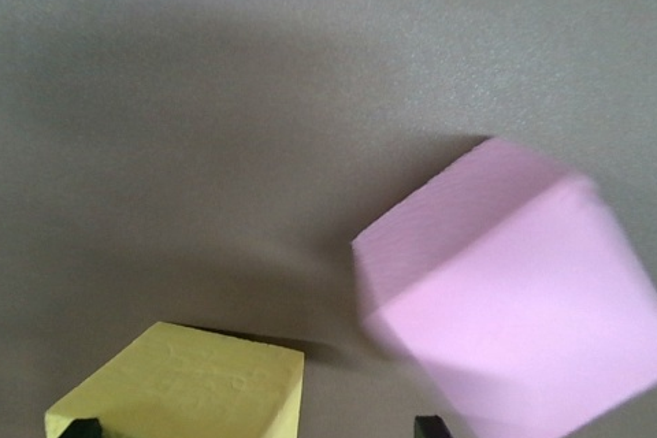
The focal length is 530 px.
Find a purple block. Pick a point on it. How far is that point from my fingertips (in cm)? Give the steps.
Where the fingertips would meet: pixel (260, 423), depth ≈ 16.4 cm
Purple block: pixel (503, 277), depth ≈ 13.0 cm
Forward = object depth − fingertip depth = 13.0 − 16.4 = -3.4 cm
Right of the fingertips ≈ 6.2 cm
Down from the fingertips ≈ -4.8 cm
Distance = √(forward² + right² + down²) = √((-3.4)² + 6.2² + (-4.8)²) = 8.5 cm
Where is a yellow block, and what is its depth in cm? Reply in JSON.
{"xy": [196, 407], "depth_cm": 15.6}
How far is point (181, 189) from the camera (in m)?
0.186
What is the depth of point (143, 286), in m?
0.197
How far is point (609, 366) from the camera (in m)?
0.136
